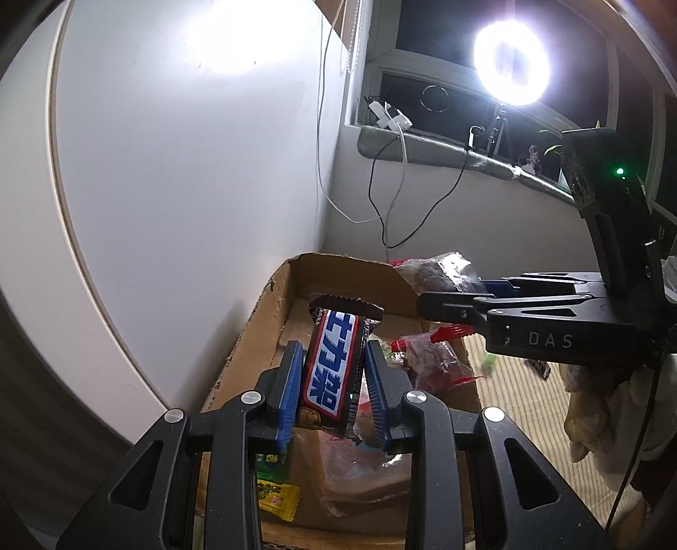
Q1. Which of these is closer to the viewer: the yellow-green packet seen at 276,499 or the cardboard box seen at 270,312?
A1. Between the cardboard box seen at 270,312 and the yellow-green packet seen at 276,499, the nearer to the camera turns out to be the yellow-green packet.

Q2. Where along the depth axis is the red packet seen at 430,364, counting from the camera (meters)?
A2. Relative to the camera, the red packet seen at 430,364 sits at a depth of 0.168 m.

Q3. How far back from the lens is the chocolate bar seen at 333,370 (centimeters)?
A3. In camera coordinates, the chocolate bar seen at 333,370 has a depth of 11.2 cm.

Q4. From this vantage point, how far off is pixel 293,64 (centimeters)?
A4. The depth of pixel 293,64 is 21.7 cm.

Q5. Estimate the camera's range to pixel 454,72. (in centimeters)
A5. The depth of pixel 454,72 is 90.0 cm.

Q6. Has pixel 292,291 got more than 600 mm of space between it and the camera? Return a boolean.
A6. false

